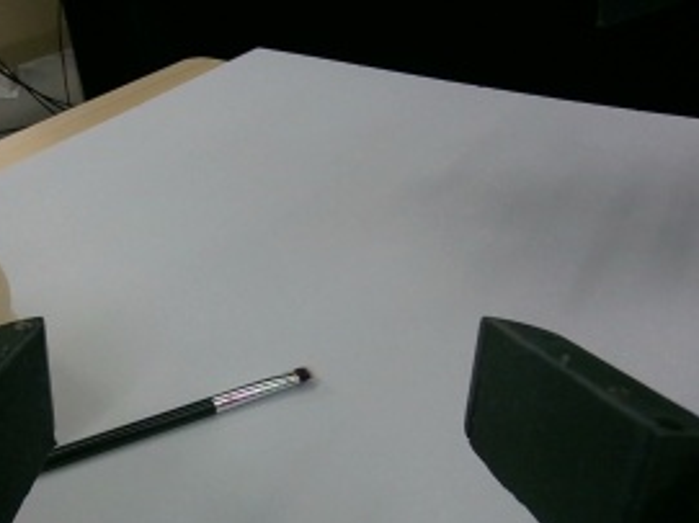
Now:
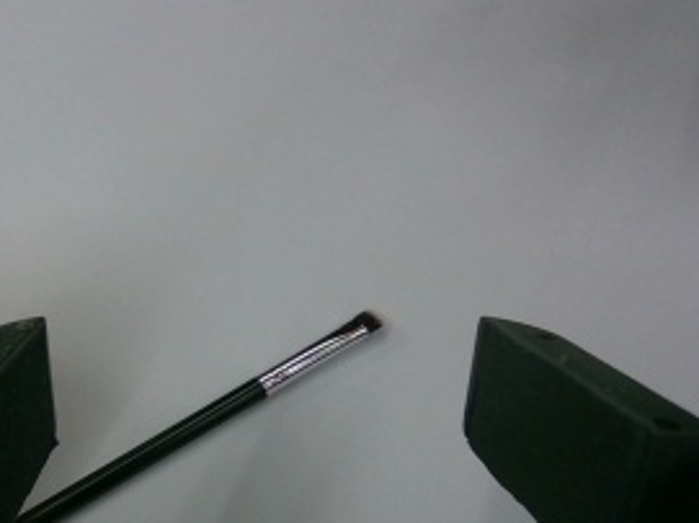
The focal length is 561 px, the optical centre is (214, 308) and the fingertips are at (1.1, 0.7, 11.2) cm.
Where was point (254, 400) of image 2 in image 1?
[206, 413]
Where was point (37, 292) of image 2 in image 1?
[67, 327]
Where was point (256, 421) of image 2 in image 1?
[208, 428]
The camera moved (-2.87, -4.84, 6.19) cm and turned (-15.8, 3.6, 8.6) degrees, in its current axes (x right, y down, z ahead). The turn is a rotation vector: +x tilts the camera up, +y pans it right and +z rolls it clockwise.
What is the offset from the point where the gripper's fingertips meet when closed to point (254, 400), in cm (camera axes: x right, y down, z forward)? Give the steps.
Same point in image 1: (206, 413)
Lens distortion: small
Corrected for the turn = (206, 413) rotated by (15.8, -3.6, -8.6) degrees = (175, 260)
Shift in y = 260 − 400 = -140 px
Pixels from centre = 260 − 308 = -48 px
Depth = (focal length × move down − pixels from centre × move ahead) ÷ shift = (561 × (-4.84) − (-48) × 6.19) ÷ (-140) = (-2715.24 − (-297.12)) ÷ (-140) = -2418.12 ÷ (-140) = 17.3 cm
Right of the camera = (x − centre x) × depth ÷ focal length = (254 − 214) × 17.3 ÷ 561 = 1.2 cm
Down from the camera = (y − centre y) × depth ÷ focal length = (400 − 308) × 17.3 ÷ 561 = 2.8 cm
From the fingertips = (right, down, depth) − fingertips = (1.2, 2.8, 17.3) − (1.1, 0.7, 11.2) = (0.1, 2.1, 6.1) cm
Between the fingers? no
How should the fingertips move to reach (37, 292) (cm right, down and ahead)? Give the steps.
Same point in image 1: (67, 327)
Lens distortion: small
Corrected for the turn = (67, 327) rotated by (15.8, -3.6, -8.6) degrees = (17, 195)
Shift in y = 195 − 292 = -97 px
Pixels from centre = 195 − 308 = -113 px
Depth = (focal length × move down − pixels from centre × move ahead) ÷ shift = (561 × (-4.84) − (-113) × 6.19) ÷ (-97) = (-2715.24 − (-699.47)) ÷ (-97) = -2015.77 ÷ (-97) = 20.8 cm
Right of the camera = (x − centre x) × depth ÷ focal length = (37 − 214) × 20.8 ÷ 561 = -6.6 cm
Down from the camera = (y − centre y) × depth ÷ focal length = (292 − 308) × 20.8 ÷ 561 = -0.6 cm
From the fingertips = (right, down, depth) − fingertips = (-6.6, -0.6, 20.8) − (1.1, 0.7, 11.2) = (-7.7, -1.3, 9.6) cm
Between the fingers? no
